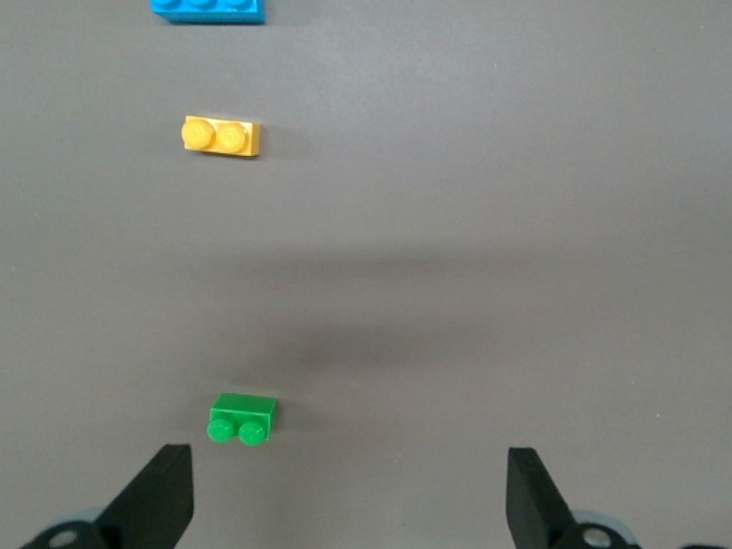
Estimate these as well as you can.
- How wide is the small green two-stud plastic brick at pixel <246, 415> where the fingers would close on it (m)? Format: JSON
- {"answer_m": 0.07}
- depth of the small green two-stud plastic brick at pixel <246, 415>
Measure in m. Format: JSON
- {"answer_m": 0.55}
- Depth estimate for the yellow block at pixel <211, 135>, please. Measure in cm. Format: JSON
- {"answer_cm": 49}
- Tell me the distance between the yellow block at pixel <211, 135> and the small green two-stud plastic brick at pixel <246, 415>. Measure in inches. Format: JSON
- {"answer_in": 11}
